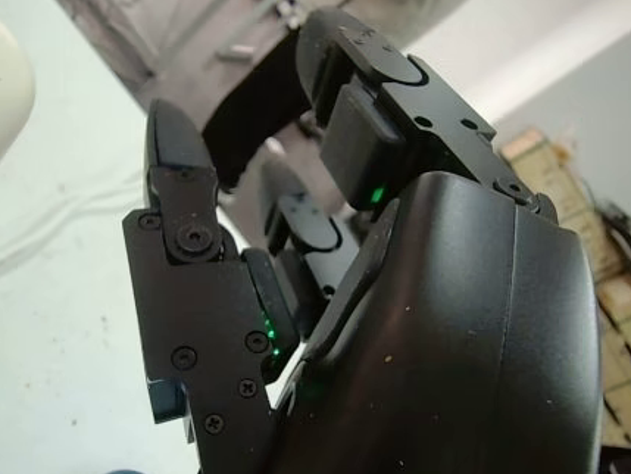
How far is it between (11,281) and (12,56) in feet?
0.572

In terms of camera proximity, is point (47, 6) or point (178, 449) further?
point (47, 6)

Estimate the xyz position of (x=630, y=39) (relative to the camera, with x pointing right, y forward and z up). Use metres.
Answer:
(1.664, 2.532, 1.042)

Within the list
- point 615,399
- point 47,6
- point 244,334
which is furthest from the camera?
point 615,399

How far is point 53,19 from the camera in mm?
440

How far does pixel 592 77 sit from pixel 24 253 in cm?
301.3

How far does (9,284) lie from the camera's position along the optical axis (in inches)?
10.12

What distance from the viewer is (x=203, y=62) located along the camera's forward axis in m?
2.501

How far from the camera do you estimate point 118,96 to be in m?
0.465

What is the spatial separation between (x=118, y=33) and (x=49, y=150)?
6.456ft

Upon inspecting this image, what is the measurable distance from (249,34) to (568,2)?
1.952 meters

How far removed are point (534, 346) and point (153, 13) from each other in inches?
101.45

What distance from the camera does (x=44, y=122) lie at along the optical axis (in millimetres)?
354

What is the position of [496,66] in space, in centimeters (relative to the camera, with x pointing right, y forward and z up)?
(110.2, 289.0, 103.3)

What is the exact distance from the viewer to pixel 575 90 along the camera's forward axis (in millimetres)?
2629

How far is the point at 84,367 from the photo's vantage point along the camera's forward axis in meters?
0.269

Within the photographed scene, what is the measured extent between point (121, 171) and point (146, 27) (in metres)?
2.078

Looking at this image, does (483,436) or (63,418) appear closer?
(483,436)

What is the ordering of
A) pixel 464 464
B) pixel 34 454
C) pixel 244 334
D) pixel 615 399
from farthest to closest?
pixel 615 399 > pixel 34 454 > pixel 244 334 > pixel 464 464

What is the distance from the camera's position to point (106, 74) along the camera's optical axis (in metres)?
0.466

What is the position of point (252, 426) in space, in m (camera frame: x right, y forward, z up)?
(-0.010, 0.065, -0.029)

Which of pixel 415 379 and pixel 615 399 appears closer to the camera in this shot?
pixel 415 379

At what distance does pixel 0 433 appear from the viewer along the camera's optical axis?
210 mm
